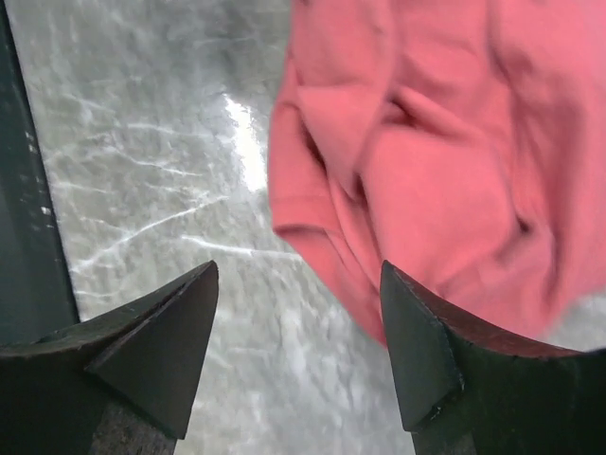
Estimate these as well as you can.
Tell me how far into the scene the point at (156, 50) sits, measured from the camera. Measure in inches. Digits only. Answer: 11.3
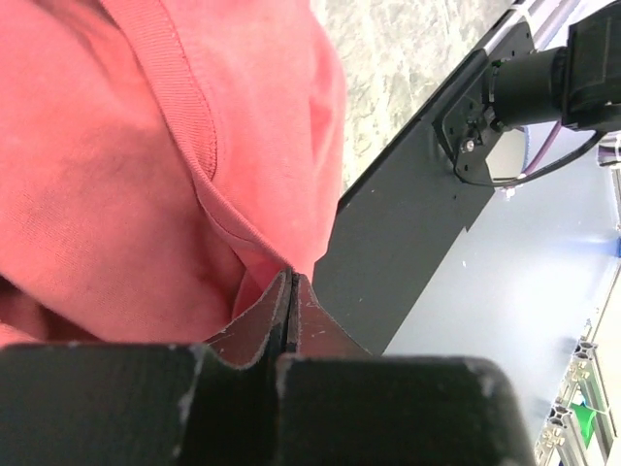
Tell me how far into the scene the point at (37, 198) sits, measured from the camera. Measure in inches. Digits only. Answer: 4.7
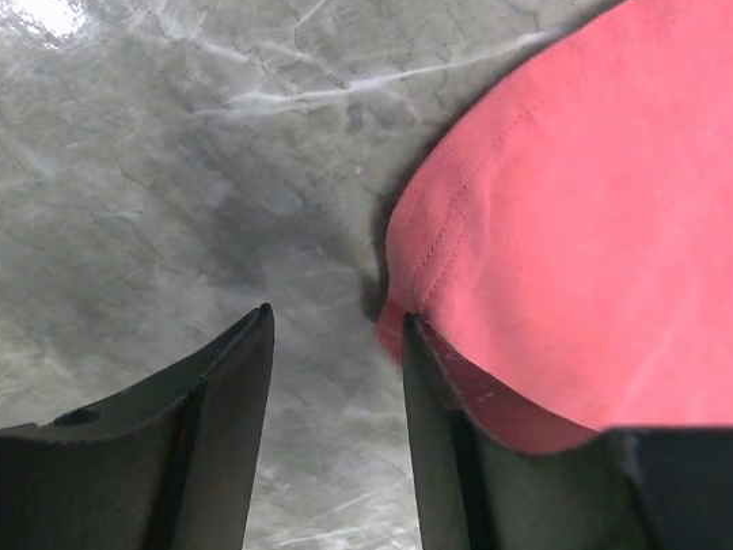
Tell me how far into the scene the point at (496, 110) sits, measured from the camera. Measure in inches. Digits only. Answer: 5.7
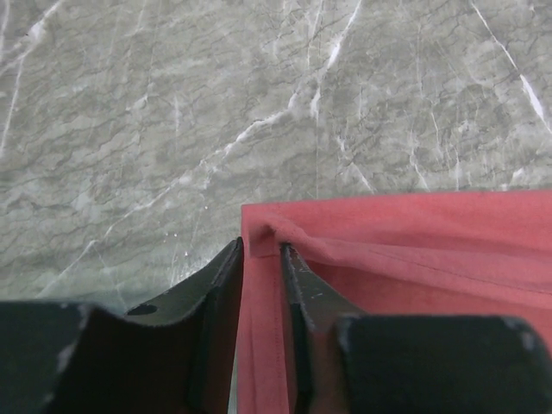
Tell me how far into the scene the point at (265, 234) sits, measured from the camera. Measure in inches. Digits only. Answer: 8.1
